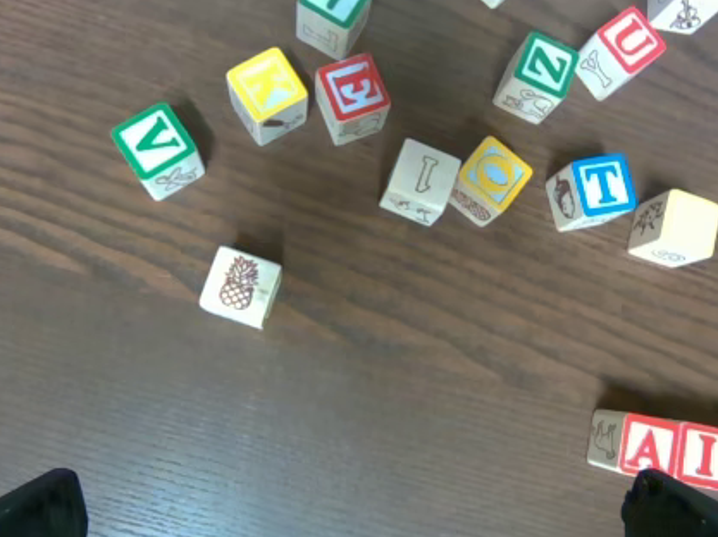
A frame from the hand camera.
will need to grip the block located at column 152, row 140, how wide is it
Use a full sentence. Width-wise, the block located at column 152, row 140 comes in at 0.030 meters.
